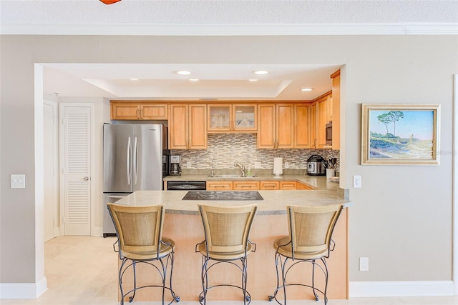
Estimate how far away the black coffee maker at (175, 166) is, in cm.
498.4
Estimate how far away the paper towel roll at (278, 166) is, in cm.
494.5
